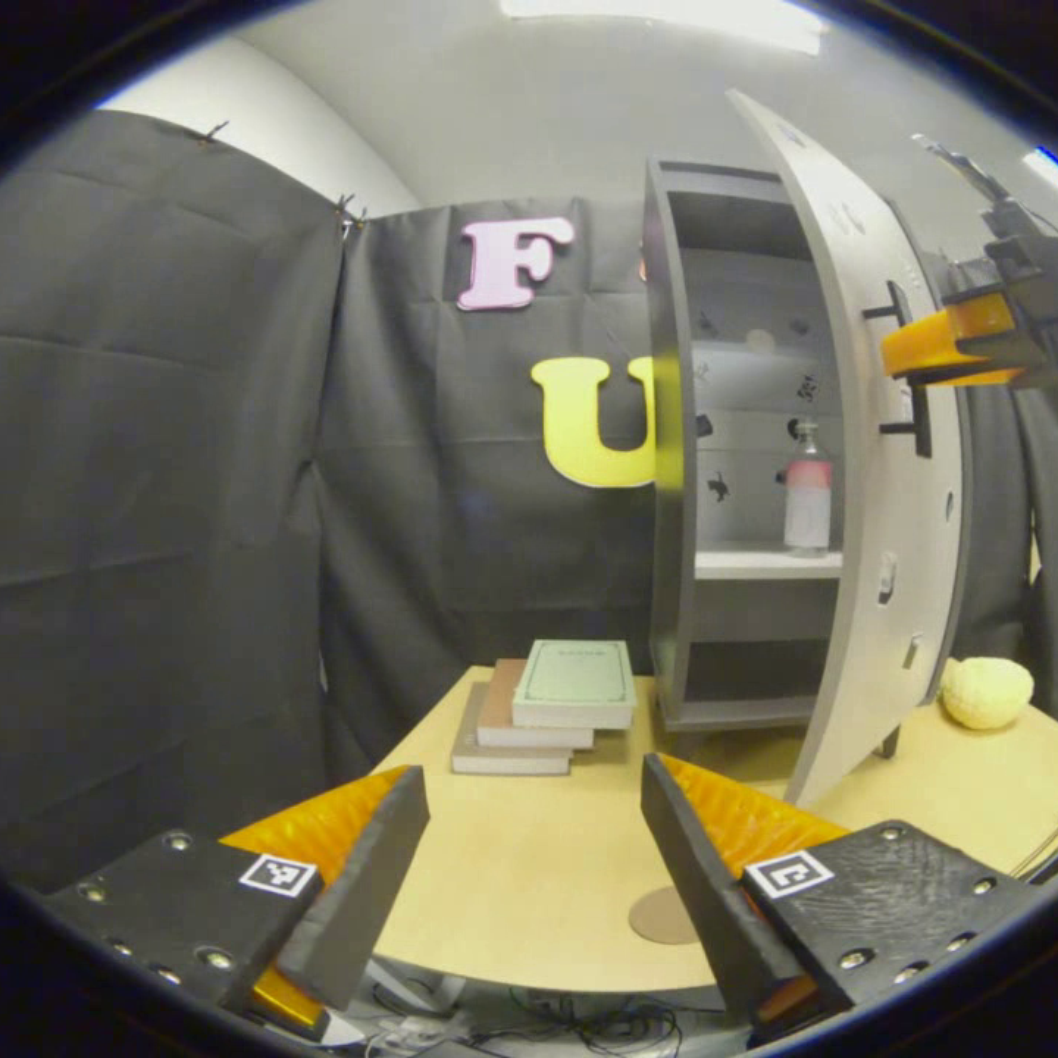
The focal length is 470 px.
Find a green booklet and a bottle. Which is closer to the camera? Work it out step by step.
Green booklet: at (578, 673), depth ≈ 73.3 cm
Bottle: at (807, 472), depth ≈ 55.1 cm
Comparison: 55.1 < 73.3
Answer: bottle
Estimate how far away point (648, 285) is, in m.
0.673
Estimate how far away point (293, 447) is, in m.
0.907
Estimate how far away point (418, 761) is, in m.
0.624
